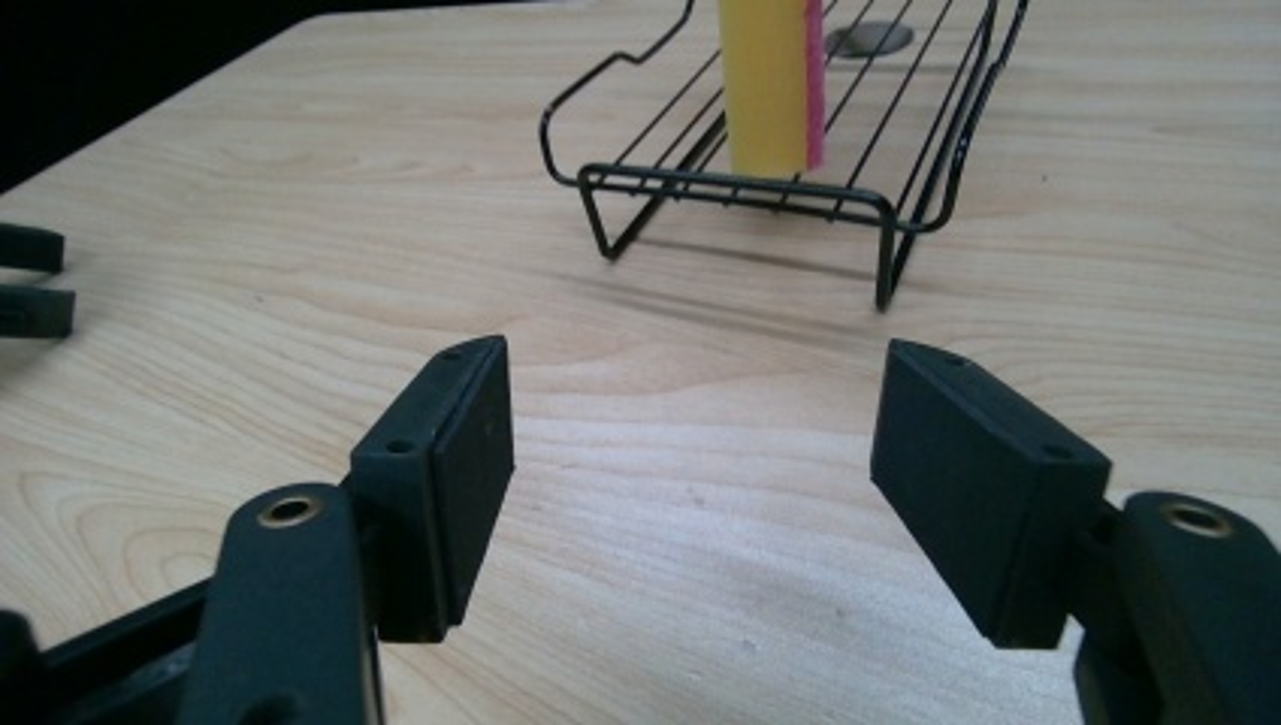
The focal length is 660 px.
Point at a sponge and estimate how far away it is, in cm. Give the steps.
Position in the image: (762, 67)
Edges: (726, 89), (823, 89)
Size in pixels = 823 − 726 = 97 px
Real size ≈ 2.9 cm
Depth = focal length × real size ÷ size in pixels = 660 × 2.9 ÷ 97 = 19.7 cm
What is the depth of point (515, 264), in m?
0.278
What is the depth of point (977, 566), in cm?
7.6
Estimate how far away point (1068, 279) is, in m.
0.211
